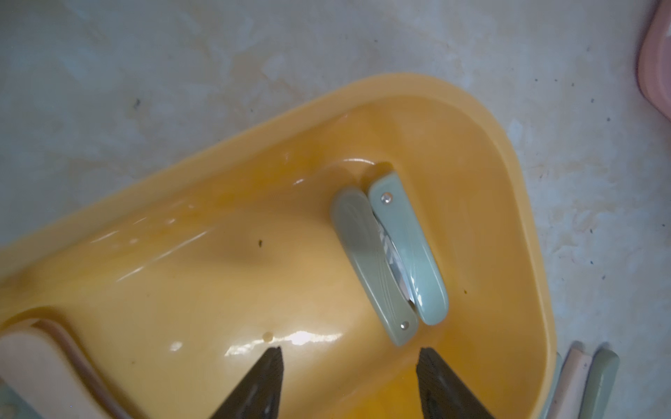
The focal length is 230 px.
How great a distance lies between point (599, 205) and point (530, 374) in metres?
0.17

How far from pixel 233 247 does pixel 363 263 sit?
0.07 meters

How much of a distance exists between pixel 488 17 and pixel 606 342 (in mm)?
300

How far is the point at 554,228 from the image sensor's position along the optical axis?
0.605 feet

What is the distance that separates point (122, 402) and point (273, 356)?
100mm

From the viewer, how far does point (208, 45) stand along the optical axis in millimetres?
106

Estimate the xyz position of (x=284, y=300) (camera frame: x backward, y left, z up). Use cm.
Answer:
(-13.3, 3.2, -4.4)

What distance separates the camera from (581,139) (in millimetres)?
177

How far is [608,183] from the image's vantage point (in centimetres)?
19.3

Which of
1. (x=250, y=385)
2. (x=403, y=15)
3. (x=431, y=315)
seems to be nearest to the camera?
(x=250, y=385)

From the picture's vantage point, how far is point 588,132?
0.18m

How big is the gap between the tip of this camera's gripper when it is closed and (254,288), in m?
0.06

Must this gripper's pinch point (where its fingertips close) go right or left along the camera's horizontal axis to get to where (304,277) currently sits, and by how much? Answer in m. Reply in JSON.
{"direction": "left", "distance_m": 0.021}

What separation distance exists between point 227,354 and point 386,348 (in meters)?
0.10

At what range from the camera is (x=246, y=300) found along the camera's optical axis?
127 millimetres

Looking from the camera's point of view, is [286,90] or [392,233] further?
[392,233]

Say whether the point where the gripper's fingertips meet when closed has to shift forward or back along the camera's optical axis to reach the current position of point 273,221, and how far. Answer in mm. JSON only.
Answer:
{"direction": "forward", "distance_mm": 28}

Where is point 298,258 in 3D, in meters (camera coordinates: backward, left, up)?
(-0.131, 0.023, -0.021)

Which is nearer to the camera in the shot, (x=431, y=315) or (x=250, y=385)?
(x=250, y=385)

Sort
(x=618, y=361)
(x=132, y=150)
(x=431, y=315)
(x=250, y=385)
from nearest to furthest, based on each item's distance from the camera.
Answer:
(x=250, y=385) < (x=132, y=150) < (x=431, y=315) < (x=618, y=361)

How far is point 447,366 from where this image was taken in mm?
81

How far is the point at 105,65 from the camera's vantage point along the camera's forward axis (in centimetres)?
9.8

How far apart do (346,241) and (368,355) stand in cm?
7.8

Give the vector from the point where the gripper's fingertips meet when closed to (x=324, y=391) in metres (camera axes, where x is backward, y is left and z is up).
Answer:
(-0.055, 0.011, -0.054)

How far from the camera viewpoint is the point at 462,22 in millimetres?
137

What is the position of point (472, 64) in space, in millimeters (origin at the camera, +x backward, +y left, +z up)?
(-143, -80, 88)
